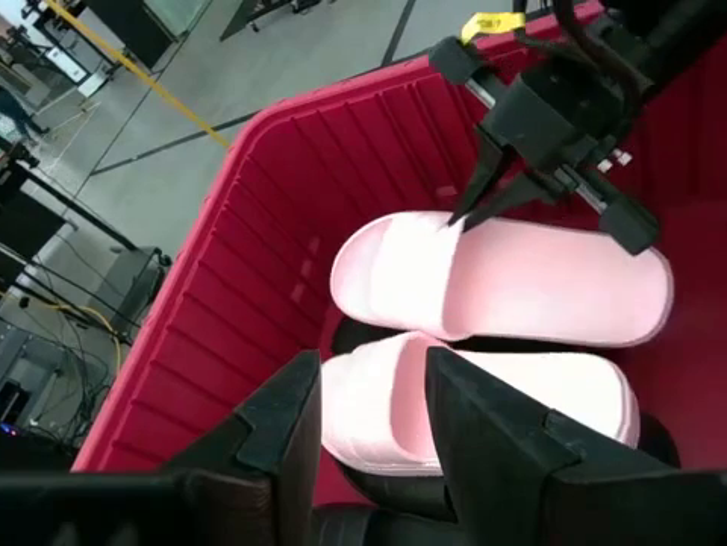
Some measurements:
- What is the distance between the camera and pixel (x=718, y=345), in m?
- approx. 0.376 metres
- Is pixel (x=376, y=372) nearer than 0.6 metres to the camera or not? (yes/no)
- yes
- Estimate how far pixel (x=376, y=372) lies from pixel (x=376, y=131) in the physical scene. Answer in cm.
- approx. 21.6 centimetres
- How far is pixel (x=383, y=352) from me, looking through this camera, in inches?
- approx. 14.4 inches
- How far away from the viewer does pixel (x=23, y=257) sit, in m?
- approx. 2.489 metres
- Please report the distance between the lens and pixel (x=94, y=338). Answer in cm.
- approx. 274.0 centimetres
